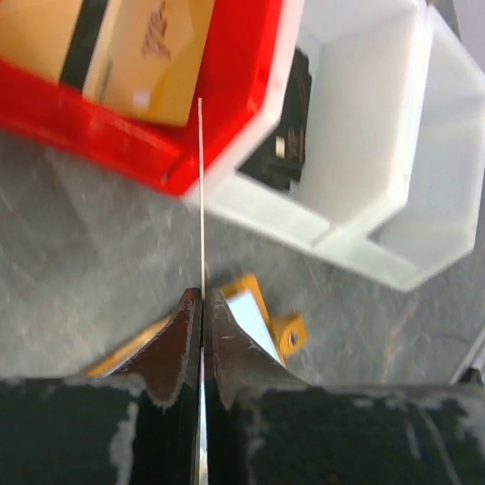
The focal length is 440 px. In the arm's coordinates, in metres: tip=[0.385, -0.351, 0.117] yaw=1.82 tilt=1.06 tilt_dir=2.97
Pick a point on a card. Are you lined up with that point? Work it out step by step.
Card: pixel (202, 192)
Going straight down, the gripper lands at: (90, 286)
Gap right in the image: about 0.042 m
Gap up in the image: about 0.048 m
Image right, in the arm's axes = (cos(yaw), sin(yaw)) = (cos(1.82), sin(1.82)) = (-0.247, 0.969)
Image up, in the arm's axes = (-sin(yaw), cos(yaw)) = (-0.969, -0.247)
Move = gap right * image right + gap up * image up = 0.042 * (-0.247, 0.969) + 0.048 * (-0.969, -0.247) = (-0.057, 0.029) m
New position = tip + move = (0.385, -0.351) + (-0.057, 0.029) = (0.328, -0.322) m
Distance to move = sqrt((-0.057)^2 + 0.029^2) = 0.064 m
Lined up (within 0.02 m)? 0.064 >= 0.02, so no
